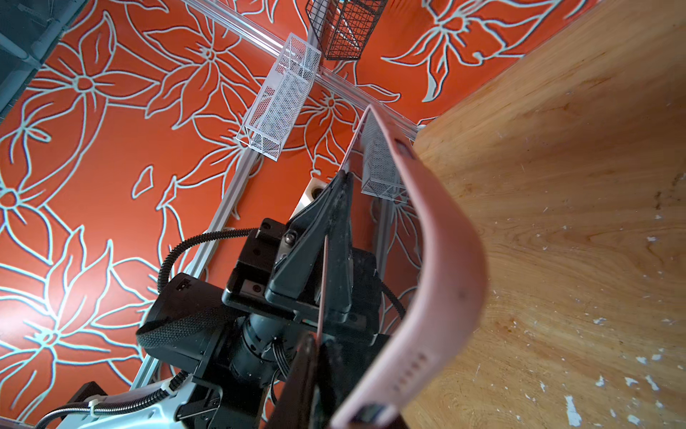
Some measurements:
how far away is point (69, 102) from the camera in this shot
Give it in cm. 58.2
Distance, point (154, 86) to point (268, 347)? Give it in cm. 72.8
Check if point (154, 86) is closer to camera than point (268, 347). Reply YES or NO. NO.
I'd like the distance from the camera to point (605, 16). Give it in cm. 31.9
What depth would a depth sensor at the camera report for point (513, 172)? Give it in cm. 35.4
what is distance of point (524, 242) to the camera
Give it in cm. 29.6
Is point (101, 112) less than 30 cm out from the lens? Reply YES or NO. NO.
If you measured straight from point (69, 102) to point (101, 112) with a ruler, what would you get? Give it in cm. 6.8
